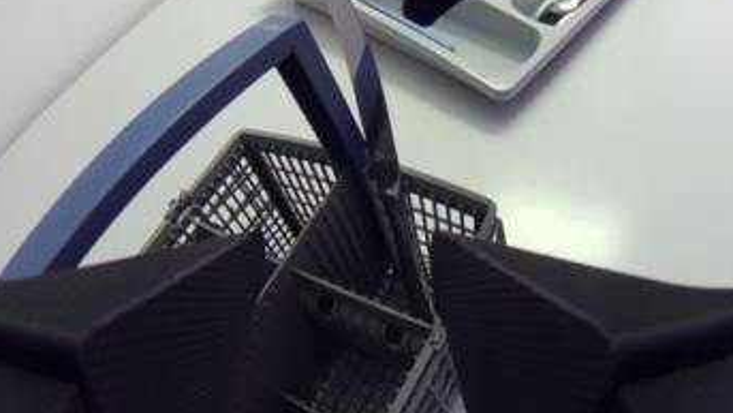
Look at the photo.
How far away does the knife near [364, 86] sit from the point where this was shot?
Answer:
201 mm.
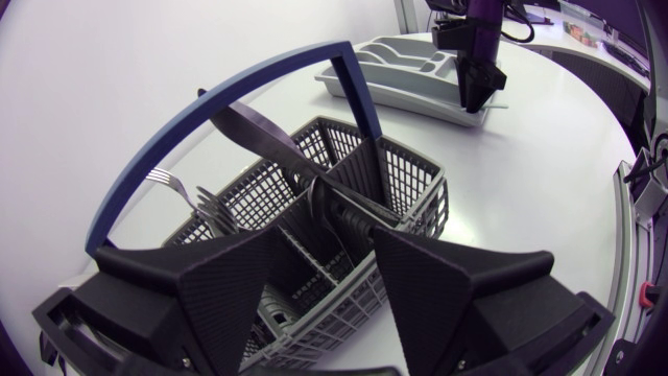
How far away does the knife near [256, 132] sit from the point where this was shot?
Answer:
144 mm.
